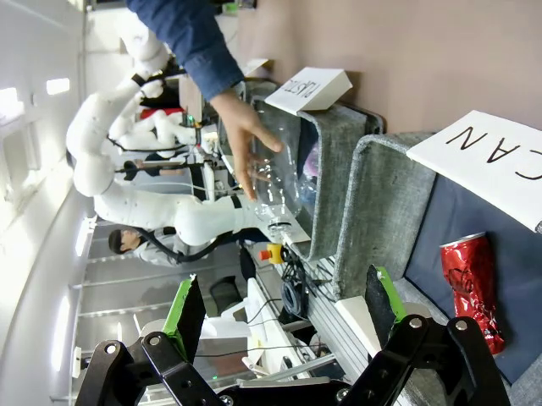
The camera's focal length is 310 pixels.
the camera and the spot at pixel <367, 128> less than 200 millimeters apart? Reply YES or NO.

NO

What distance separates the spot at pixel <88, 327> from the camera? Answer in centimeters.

roughly 295.8 centimeters

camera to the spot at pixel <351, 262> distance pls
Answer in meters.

roughly 0.375 meters

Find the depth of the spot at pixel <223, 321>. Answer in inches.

roughly 45.1 inches

